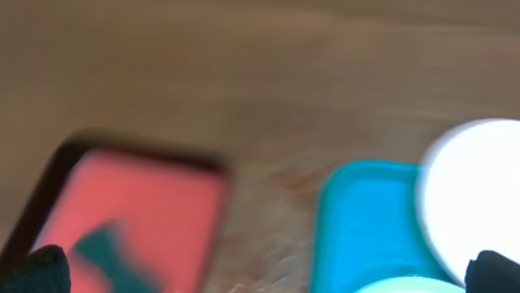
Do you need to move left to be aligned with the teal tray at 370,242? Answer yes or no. No
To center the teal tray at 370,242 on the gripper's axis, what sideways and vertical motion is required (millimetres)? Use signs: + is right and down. (98, 204)
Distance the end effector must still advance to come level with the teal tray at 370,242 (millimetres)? 232
